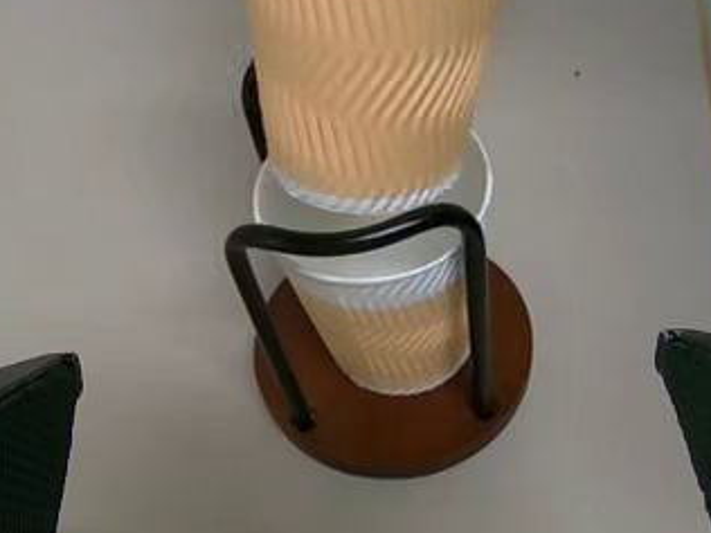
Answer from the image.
| the surface at x=307, y=273 distance from viewpoint | 0.251 m. |
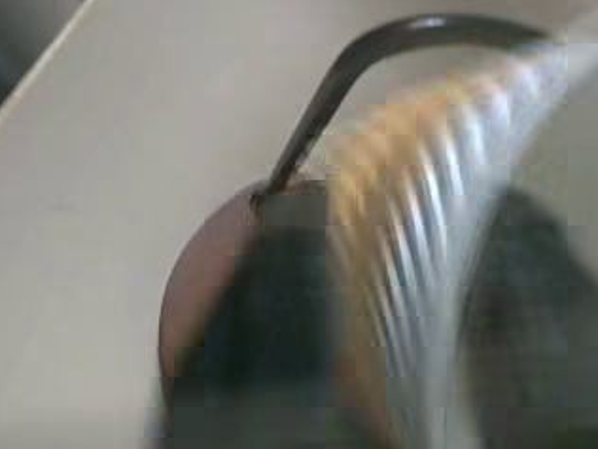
| the surface at x=0, y=179 distance from viewpoint | 0.232 m. |
